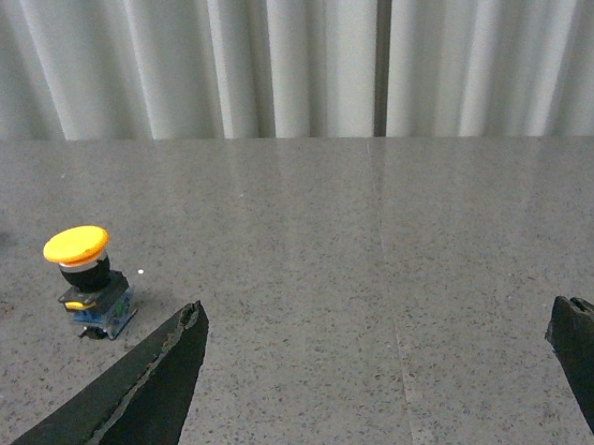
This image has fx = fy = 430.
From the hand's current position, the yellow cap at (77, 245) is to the left.
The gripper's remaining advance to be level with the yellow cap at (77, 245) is 16 centimetres.
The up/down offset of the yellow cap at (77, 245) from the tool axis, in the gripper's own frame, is 9 centimetres down.
